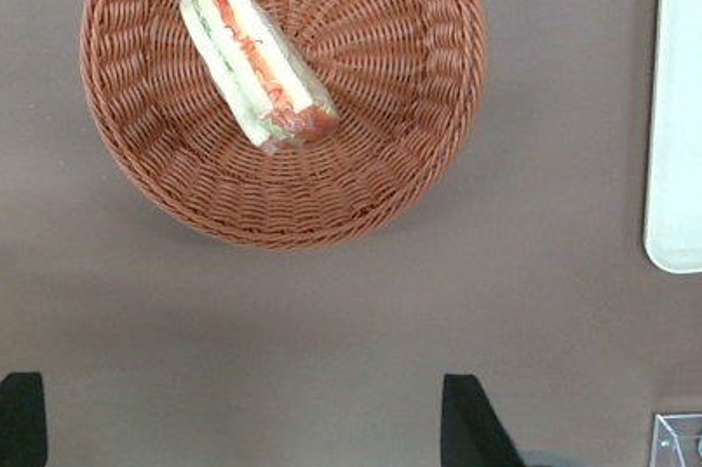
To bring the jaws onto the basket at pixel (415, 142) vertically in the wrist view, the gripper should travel 0.012 meters up.
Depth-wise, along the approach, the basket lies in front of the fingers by 0.367 meters.
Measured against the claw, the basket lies right.
